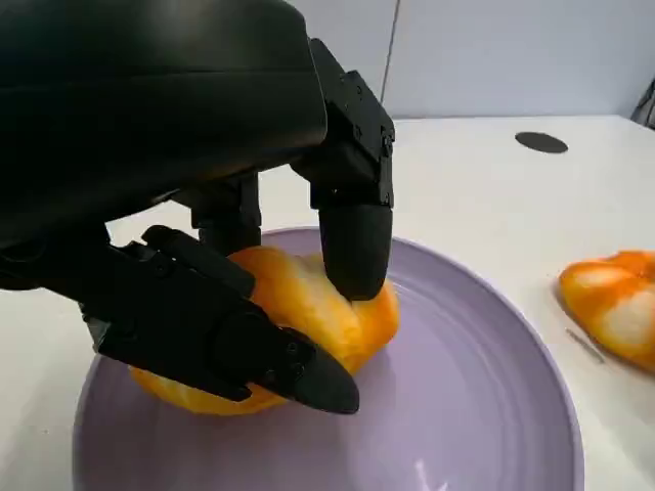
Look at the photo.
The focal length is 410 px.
Please report the distance between the lens and the plate at <461, 378>. Tell me briefly.
=> 19.1 cm, roughly.
Please report the distance between the lens and the point at <595, 83>. Tell me briefly.
=> 47.6 cm, roughly.
Please report the distance between the lens and the point at <410, 218>. Tell me briefly.
=> 30.3 cm, roughly.
Please report the distance between the lens and the point at <486, 132>. Tell me briefly.
=> 43.9 cm, roughly.
Please report the distance between the lens and the point at <482, 34>. Tell me briefly.
=> 41.4 cm, roughly.
